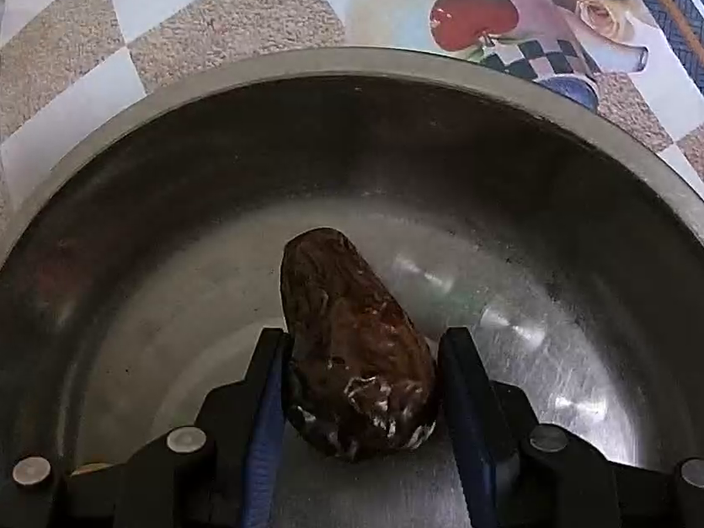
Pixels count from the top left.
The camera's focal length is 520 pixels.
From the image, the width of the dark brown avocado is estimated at 3.0 centimetres.
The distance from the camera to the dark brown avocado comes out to 10.3 centimetres.
